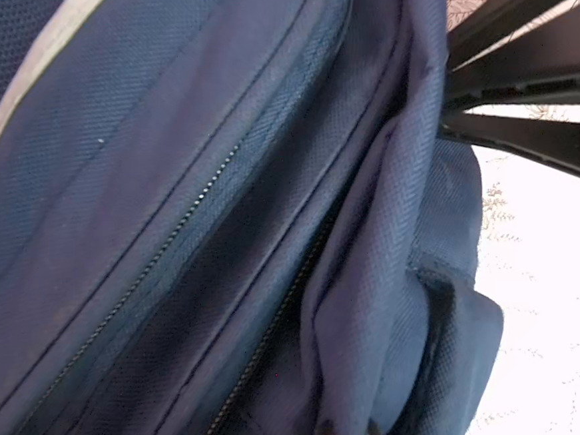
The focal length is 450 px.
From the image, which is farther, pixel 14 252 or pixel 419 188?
pixel 14 252

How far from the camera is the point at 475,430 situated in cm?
22.2

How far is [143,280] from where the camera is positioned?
112 mm

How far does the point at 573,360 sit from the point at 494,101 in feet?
0.580

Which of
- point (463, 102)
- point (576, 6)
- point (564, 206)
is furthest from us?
point (564, 206)

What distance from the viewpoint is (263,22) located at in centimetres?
10.3

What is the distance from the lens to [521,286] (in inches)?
8.86

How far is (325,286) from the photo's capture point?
0.354ft

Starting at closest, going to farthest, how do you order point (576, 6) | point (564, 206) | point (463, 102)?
point (576, 6) < point (463, 102) < point (564, 206)

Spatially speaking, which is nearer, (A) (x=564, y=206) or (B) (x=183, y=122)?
(B) (x=183, y=122)

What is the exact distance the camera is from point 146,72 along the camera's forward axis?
11.5cm

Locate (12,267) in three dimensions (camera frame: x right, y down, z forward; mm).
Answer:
(-68, 11, 124)

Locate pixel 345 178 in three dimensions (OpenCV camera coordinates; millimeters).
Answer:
(14, -9, 109)

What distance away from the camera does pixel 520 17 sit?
0.114 meters

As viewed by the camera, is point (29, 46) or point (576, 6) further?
point (29, 46)

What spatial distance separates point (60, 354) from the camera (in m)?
0.109

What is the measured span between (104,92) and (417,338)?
100 mm

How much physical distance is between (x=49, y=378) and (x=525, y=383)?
214mm

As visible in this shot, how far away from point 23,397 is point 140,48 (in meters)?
0.079

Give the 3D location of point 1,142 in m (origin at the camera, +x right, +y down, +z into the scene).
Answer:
(-0.075, -0.019, 0.130)

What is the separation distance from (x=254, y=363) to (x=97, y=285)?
1.69 inches

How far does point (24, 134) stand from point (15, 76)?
0.056 ft

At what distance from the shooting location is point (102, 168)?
0.116 meters
